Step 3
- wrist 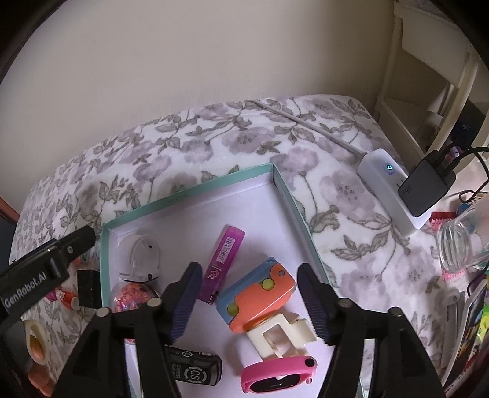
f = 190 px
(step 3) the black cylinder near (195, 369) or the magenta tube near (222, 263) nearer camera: The black cylinder
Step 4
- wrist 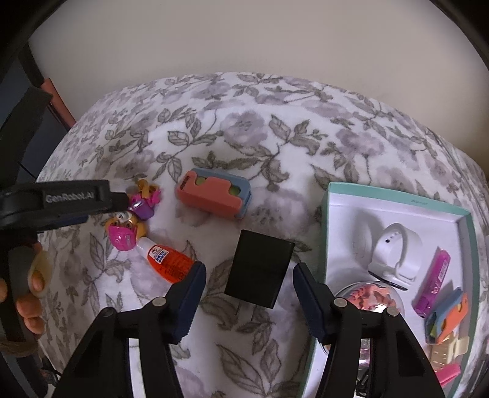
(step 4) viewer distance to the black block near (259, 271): 0.129 m
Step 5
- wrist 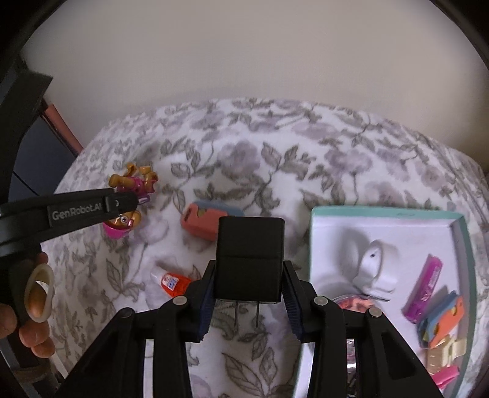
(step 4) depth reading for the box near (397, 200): 0.144 m
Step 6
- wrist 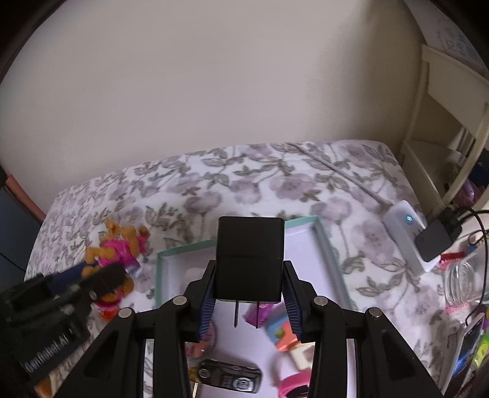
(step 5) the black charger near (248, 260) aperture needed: 0.038 m
